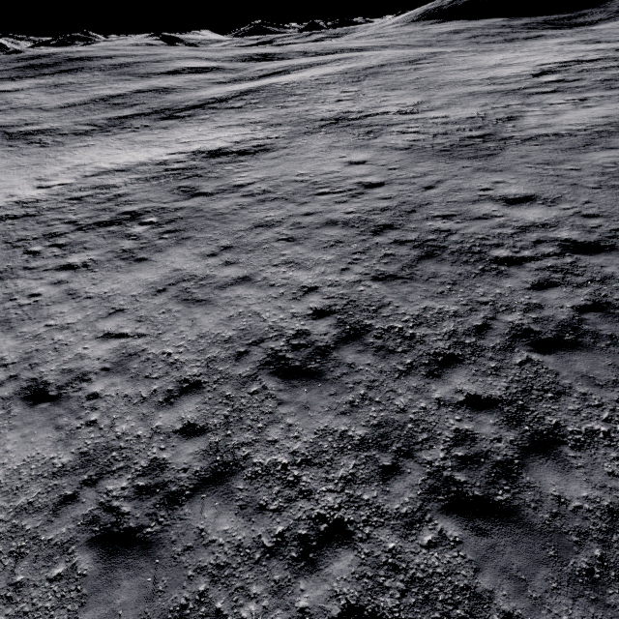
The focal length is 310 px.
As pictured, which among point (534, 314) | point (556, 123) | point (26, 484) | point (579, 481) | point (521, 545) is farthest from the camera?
point (556, 123)

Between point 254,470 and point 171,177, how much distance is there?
1789 centimetres

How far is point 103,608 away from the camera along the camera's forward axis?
14.9ft

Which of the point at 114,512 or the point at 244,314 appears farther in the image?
the point at 244,314

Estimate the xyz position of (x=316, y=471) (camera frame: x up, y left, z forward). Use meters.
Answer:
(-2.94, -0.13, 5.61)

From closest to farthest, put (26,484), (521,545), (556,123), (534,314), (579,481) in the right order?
(521,545) → (579,481) → (26,484) → (534,314) → (556,123)

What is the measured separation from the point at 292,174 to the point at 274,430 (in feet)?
44.8

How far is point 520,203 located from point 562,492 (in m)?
9.57

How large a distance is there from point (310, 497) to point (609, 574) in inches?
171

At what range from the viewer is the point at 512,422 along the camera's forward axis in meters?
5.88

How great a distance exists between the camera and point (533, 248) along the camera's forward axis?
9.22 meters

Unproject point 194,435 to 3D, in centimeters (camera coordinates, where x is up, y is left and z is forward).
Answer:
(-255, 231, 625)

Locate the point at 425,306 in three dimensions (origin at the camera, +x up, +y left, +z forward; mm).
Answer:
(89, -3043, 8148)

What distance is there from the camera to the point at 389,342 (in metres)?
7.40

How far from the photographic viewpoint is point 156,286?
32.7ft

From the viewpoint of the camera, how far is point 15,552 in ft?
16.7

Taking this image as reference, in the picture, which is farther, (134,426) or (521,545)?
(134,426)

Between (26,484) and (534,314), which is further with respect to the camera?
(534,314)

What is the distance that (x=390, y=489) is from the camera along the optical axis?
531cm

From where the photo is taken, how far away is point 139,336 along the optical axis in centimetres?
839

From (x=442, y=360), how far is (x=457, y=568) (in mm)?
3667

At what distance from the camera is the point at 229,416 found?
6.49m

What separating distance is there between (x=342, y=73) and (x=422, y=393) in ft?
137
